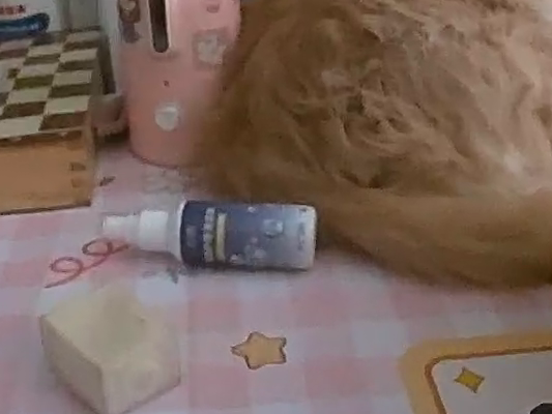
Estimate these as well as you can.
Which way the ginger-and-white cat at (417, 102) moves to reach the cream block at (112, 350), left or right in the image: left.
Carrying the navy-labelled white bottle at (219, 232) to the cream block at (112, 350) means a horizontal move to the left in the frame.
In this shot, the vertical image direction of the navy-labelled white bottle at (219, 232) with respect to the ginger-and-white cat at (417, 102) is down.
